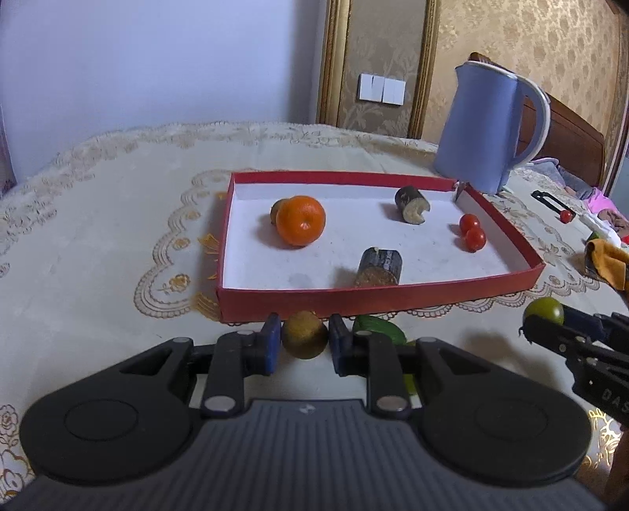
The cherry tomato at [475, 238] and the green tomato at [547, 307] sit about 6.0 inches from each other.
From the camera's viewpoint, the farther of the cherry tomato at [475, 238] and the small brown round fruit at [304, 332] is the cherry tomato.
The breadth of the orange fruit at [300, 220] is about 1.8 inches.
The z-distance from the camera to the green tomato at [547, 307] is 6.0 inches.
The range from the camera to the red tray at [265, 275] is 9.6 inches.
